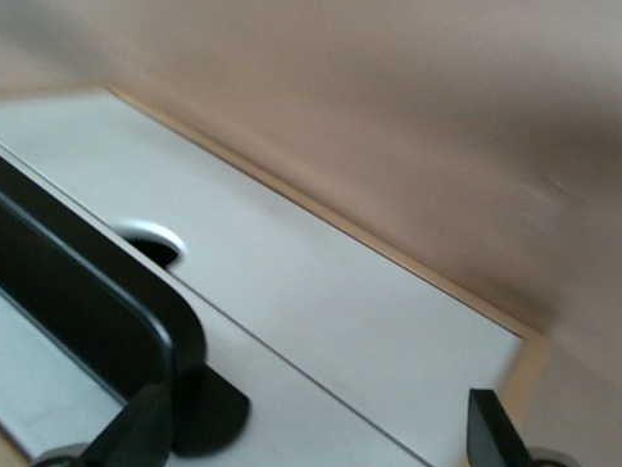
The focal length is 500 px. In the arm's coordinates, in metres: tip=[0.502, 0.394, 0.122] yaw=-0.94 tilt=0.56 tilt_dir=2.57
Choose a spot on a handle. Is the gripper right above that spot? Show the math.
Handle: pixel (73, 280)
Going straight down, the gripper lands at: (453, 265)
Gap right in the image ≈ -0.098 m
Gap up in the image ≈ 0.030 m (as if seen from straight overhead; perspective puts the point's pixel below the landing spot)
Image right, in the arm's axes = (cos(yaw), sin(yaw)) = (cos(-0.94), sin(-0.94)) = (0.590, -0.808)
Image up, in the arm's axes = (-sin(yaw), cos(yaw)) = (0.808, 0.590)
Move = gap right × image right + gap up × image up = -0.098 × (0.590, -0.808) + 0.030 × (0.808, 0.590) = (-0.034, 0.097) m
Goal = tip + move = (0.502, 0.394) + (-0.034, 0.097) = (0.468, 0.491) m
Length of the move = √((-0.034)² + 0.097²) = 0.103 m
Lined up (within 0.02 m)? 0.103 ≥ 0.02, so no
